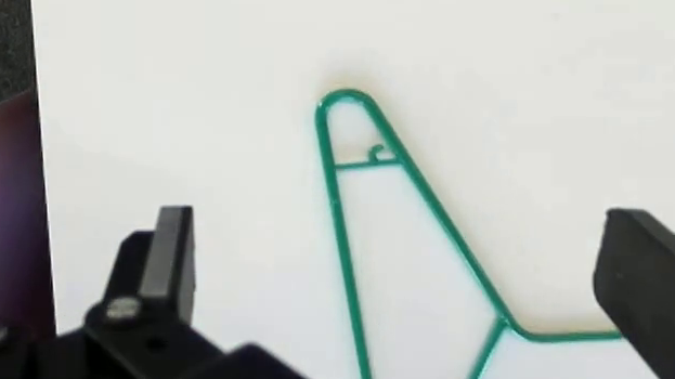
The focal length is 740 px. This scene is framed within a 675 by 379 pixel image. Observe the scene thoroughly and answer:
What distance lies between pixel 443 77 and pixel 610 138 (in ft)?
0.398

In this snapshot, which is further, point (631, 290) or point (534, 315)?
point (534, 315)

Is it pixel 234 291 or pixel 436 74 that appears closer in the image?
pixel 436 74

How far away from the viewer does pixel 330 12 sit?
0.502 meters

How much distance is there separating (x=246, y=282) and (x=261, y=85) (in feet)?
0.583

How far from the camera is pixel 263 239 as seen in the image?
59.8 centimetres

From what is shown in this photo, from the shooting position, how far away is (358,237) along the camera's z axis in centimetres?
59.1

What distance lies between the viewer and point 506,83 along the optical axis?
1.706ft

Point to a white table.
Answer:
[170,24]

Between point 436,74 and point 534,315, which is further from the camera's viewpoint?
point 534,315

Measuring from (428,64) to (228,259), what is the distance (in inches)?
9.02

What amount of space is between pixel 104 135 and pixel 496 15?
300 millimetres

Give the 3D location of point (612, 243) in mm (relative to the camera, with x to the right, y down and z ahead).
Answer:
(57, 11, 164)

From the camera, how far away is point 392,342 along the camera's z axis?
25.30 inches

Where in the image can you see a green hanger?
(452,237)

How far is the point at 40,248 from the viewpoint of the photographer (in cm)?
65.6

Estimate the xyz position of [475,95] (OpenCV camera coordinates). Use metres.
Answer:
(0.094, -0.066, 0.526)

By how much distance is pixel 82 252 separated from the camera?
2.016 ft

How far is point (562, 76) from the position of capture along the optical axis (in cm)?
51.5
